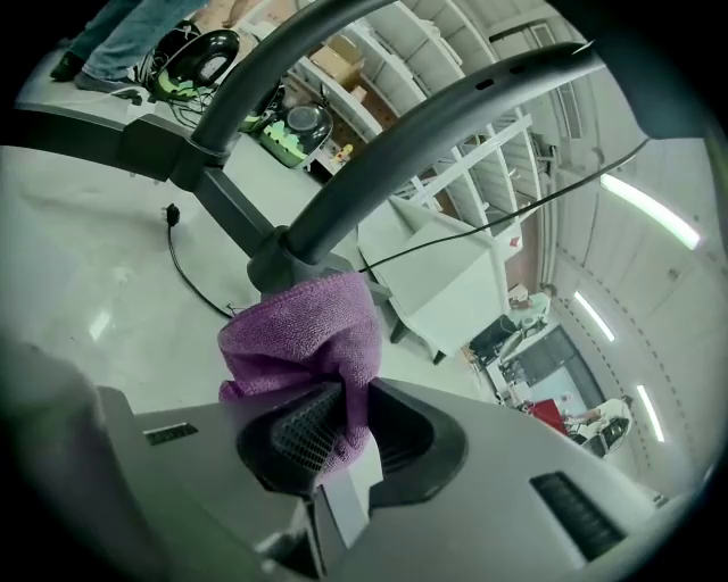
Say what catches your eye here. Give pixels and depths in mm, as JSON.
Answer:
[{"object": "purple cloth", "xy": [307, 340], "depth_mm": 94}]

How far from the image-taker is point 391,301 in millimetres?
557

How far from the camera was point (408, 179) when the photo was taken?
0.429ft

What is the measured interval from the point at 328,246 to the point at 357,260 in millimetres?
604

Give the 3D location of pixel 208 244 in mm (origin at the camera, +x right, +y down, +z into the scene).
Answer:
(-251, -78, 225)

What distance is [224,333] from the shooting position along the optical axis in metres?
0.100

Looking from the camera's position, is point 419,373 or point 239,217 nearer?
point 239,217

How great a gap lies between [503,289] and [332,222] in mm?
678

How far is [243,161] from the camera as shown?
1.563 ft

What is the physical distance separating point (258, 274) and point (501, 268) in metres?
0.624

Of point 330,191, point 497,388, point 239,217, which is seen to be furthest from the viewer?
point 497,388

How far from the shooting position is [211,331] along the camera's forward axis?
6.77 inches

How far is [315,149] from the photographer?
823mm

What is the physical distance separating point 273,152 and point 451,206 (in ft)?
6.931

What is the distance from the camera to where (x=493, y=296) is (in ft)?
1.808

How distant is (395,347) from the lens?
550 millimetres

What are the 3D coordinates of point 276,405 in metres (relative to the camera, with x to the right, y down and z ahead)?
(-0.036, 0.049, 0.063)

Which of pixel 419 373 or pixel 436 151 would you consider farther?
pixel 419 373
